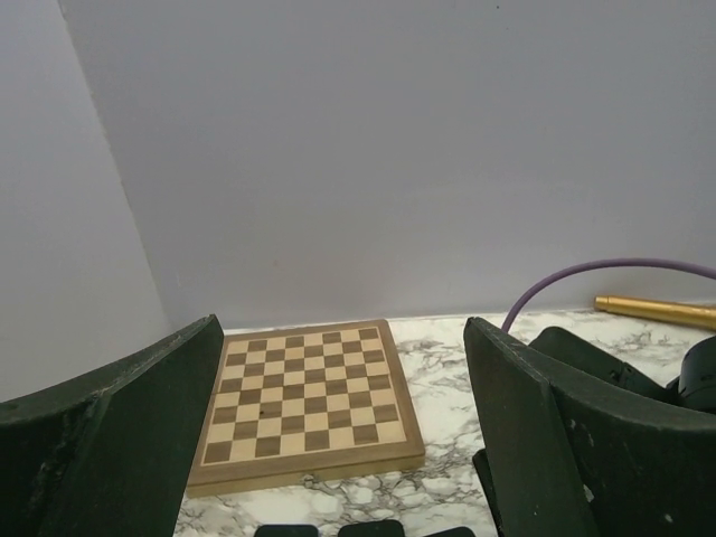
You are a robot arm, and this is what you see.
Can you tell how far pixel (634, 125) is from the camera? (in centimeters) Looks like 66.5 cm.
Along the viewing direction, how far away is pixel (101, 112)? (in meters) That's 0.629 m.
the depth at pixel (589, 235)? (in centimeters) Depth: 75.2 cm.
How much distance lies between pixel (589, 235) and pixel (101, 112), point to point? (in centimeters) The distance is about 79.8 cm.
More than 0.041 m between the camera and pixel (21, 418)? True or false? true
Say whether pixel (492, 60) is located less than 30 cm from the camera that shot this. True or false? false
